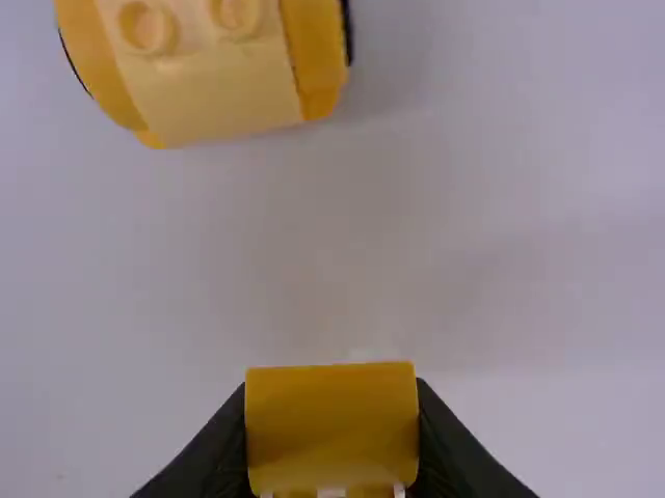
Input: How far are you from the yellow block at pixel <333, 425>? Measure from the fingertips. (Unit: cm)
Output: 2.1 centimetres.
